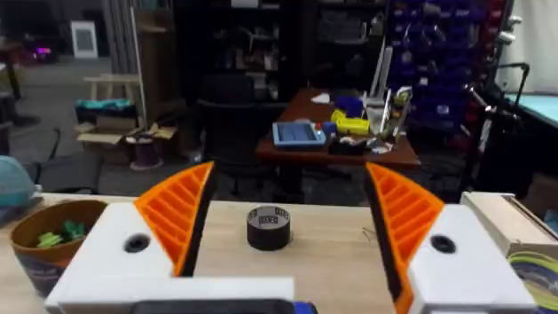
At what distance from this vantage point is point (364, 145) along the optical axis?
145.1 cm

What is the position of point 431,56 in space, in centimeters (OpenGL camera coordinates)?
(140.8, 93.1, -296.7)

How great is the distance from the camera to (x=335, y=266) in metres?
0.590

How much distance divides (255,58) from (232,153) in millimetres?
1991

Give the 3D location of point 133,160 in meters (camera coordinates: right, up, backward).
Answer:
(-1.451, -0.030, -3.245)

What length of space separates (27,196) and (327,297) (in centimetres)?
64.4

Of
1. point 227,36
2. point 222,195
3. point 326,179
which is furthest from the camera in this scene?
point 227,36

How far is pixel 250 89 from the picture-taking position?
2.676 m

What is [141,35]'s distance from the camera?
3.229 meters

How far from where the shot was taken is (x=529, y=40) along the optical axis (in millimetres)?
2084

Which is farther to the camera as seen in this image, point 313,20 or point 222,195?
point 313,20

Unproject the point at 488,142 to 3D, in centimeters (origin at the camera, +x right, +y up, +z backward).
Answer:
(124.2, 8.7, -191.1)

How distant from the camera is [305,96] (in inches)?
102.73

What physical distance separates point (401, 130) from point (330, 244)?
111.9 cm

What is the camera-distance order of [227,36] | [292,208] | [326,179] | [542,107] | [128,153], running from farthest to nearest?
[227,36]
[128,153]
[326,179]
[542,107]
[292,208]

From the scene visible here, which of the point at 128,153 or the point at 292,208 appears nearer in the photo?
the point at 292,208

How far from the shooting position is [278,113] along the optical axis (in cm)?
201.8

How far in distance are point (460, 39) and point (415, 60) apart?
15.84 inches

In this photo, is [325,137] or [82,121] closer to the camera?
[325,137]

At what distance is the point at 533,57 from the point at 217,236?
2430 mm

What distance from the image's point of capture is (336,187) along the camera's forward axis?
277.4 cm

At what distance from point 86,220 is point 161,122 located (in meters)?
3.193

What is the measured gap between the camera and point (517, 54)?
213.1 centimetres
